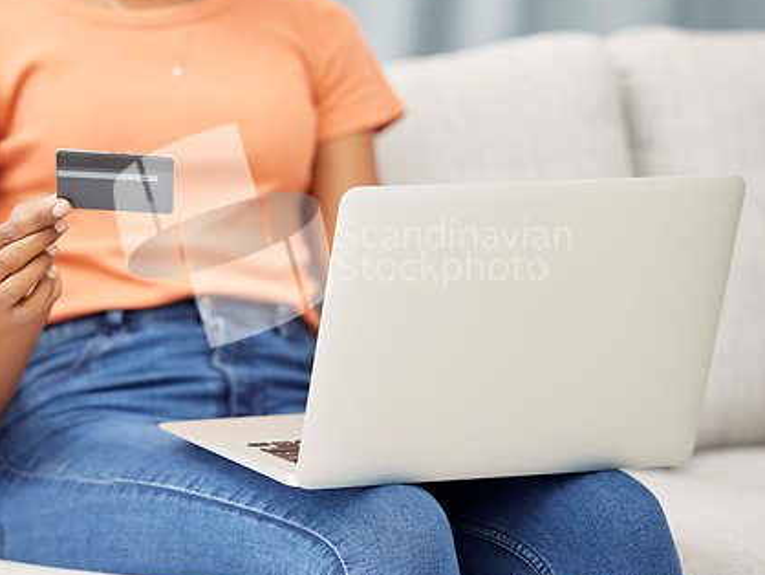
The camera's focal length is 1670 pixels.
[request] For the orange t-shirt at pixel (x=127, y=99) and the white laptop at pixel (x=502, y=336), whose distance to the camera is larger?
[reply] The orange t-shirt lies farther out.
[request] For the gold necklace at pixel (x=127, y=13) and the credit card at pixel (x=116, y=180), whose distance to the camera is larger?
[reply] The gold necklace lies farther out.
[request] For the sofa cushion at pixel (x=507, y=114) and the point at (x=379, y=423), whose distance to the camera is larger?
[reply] The sofa cushion at pixel (x=507, y=114) lies farther out.
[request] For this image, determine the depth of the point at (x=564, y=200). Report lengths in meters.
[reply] Maybe 1.128 meters.
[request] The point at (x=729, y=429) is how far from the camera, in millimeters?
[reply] Roughly 1694 millimeters.
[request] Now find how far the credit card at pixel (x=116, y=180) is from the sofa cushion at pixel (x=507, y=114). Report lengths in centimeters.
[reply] Roughly 67.1 centimeters.
